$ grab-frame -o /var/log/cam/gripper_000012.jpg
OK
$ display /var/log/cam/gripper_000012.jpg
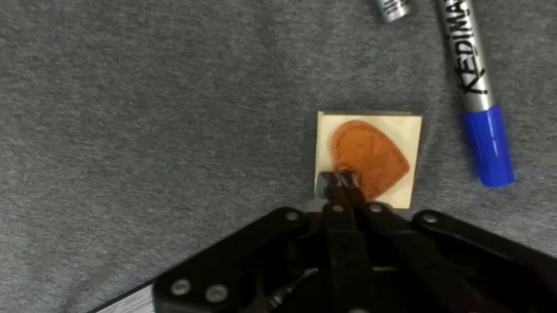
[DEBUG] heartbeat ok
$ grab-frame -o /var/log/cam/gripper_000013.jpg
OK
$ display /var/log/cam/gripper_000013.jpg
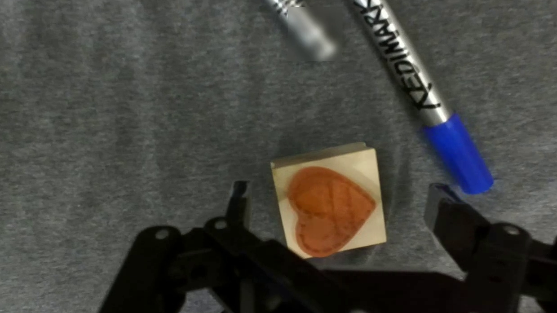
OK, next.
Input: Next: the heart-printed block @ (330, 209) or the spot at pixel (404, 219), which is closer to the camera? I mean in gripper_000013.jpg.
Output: The heart-printed block @ (330, 209) is closer to the camera.
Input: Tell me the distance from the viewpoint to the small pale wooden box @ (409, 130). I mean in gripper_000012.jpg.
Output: The depth is 169mm.
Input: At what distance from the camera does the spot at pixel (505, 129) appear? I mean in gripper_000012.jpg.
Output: Maybe 190mm.
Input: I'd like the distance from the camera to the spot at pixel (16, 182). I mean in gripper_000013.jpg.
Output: It's roughly 169mm from the lens.
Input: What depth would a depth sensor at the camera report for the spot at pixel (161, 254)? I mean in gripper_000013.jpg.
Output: It's about 98mm away.
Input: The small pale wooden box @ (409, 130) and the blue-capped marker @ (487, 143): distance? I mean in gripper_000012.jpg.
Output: Straight line: 47mm.
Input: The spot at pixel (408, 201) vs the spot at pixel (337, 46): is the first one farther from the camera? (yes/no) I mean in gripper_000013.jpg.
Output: yes
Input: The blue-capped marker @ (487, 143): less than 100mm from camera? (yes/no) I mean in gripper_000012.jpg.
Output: no
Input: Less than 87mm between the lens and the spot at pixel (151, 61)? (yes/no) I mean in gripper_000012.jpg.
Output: no
